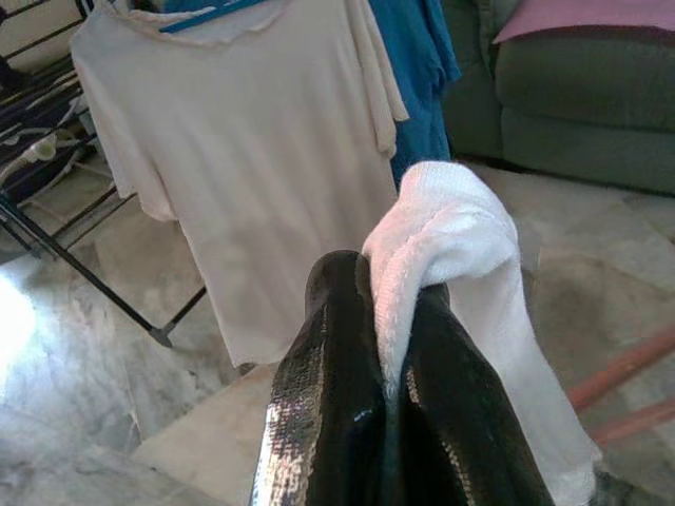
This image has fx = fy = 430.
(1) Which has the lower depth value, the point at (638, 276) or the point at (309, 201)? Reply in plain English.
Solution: The closer one is the point at (309, 201).
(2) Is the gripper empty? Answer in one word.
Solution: No
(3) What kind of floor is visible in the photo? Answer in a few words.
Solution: Shiny marble-like tiles
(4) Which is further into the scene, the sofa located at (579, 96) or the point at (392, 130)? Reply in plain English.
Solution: The sofa located at (579, 96), by depth.
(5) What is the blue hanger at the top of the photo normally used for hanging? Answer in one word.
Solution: Clothes
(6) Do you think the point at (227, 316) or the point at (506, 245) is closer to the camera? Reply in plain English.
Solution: The point at (506, 245) is nearer the lens.
